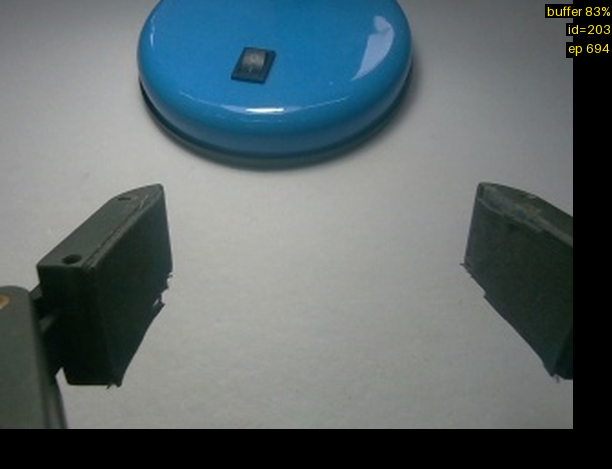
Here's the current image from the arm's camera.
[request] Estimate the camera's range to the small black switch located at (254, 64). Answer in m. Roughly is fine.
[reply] 0.18m
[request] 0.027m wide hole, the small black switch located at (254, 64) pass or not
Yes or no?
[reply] yes
